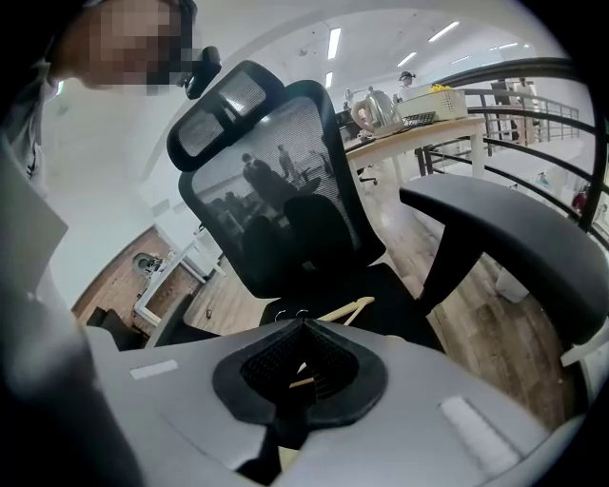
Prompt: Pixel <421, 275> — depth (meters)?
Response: It's roughly 0.733 m from the lens.

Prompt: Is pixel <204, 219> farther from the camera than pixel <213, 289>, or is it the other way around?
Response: Pixel <213, 289> is further away.

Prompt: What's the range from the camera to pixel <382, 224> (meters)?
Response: Estimated at 1.262 m.

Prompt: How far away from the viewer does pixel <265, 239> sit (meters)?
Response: The camera is 0.417 m from pixel <265, 239>.

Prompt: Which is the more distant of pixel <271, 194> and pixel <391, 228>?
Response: Looks like pixel <391, 228>.

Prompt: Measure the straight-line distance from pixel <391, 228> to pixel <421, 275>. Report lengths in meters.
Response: That's roughly 0.540 m.

